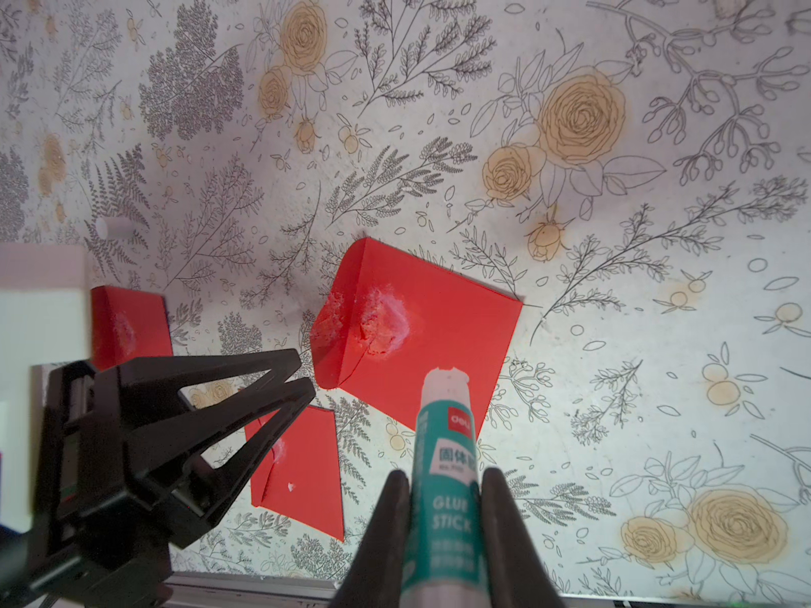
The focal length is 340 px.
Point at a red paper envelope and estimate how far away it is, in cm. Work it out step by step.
Pixel: (406, 319)
Edges: (324, 305), (498, 378)
Apparent span = sqrt((498 - 324)^2 + (378 - 305)^2) = 189 px
Actual span: about 12.0 cm
Distance = focal length * actual span / apparent span = 340 * 12.0 / 189 = 21.6 cm
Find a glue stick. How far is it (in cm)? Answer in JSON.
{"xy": [444, 568], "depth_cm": 6.1}
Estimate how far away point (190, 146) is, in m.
0.266
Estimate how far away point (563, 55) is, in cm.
16.1
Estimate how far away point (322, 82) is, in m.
0.216
